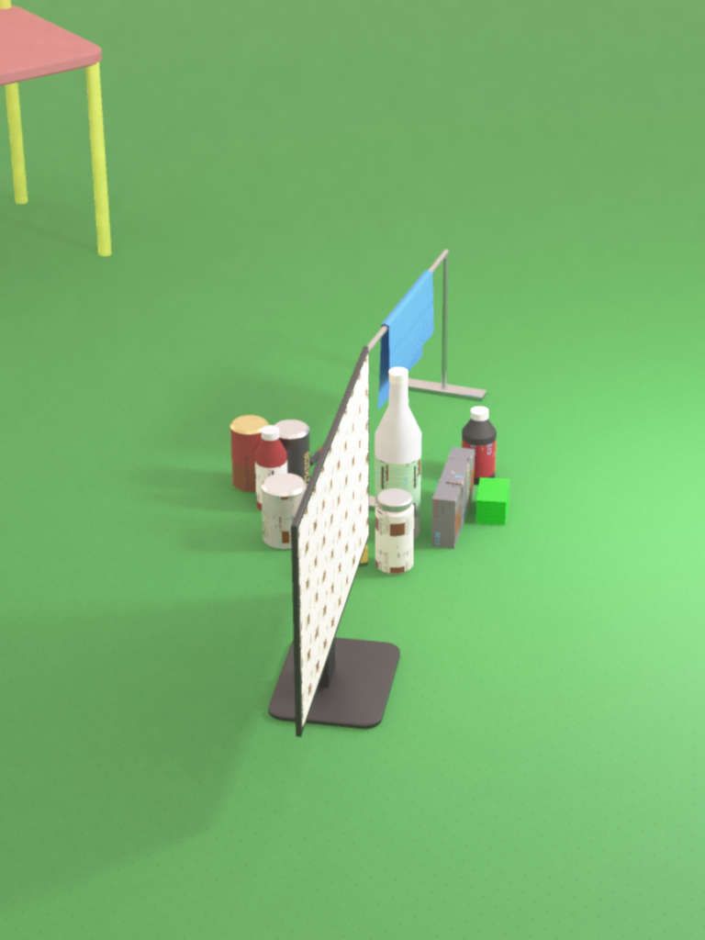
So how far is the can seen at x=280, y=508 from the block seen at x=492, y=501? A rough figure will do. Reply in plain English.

The block seen at x=492, y=501 lies at a distance from the can seen at x=280, y=508 of about 0.4 metres.

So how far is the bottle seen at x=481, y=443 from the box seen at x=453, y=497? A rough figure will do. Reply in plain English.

The box seen at x=453, y=497 lies at a distance from the bottle seen at x=481, y=443 of about 0.2 metres.

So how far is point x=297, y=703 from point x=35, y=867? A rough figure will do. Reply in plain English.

Point x=35, y=867 lies at a distance from point x=297, y=703 of about 0.4 metres.

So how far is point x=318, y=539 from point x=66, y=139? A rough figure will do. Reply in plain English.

Point x=66, y=139 lies at a distance from point x=318, y=539 of about 2.6 metres.

